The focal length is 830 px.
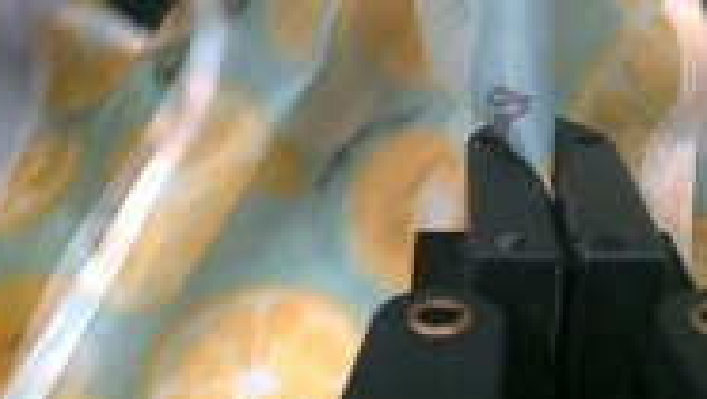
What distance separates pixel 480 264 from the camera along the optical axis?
0.253 ft

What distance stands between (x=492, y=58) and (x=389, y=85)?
0.351 ft

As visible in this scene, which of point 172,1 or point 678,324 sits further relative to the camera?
point 172,1

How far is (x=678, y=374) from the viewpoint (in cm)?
6.3

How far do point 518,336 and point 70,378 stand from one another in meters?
0.133

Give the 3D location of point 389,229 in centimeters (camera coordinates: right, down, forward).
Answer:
(0.9, 0.7, 20.0)

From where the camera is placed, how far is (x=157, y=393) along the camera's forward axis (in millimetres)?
190

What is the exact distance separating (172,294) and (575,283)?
12.9 centimetres

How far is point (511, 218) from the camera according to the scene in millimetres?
84

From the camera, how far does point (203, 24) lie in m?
0.204

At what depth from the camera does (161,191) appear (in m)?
0.189

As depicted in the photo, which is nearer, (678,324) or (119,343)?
(678,324)

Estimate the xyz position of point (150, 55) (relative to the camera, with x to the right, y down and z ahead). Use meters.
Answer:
(-0.051, -0.037, 0.216)

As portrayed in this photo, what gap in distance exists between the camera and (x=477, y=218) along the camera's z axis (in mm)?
84

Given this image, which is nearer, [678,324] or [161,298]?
[678,324]

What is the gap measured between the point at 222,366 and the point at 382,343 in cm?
12.8

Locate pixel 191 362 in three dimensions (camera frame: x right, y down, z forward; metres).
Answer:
(-0.035, 0.035, 0.191)

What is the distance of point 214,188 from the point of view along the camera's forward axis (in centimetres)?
19.2

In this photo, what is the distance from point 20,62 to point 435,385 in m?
0.234

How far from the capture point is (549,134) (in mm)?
102
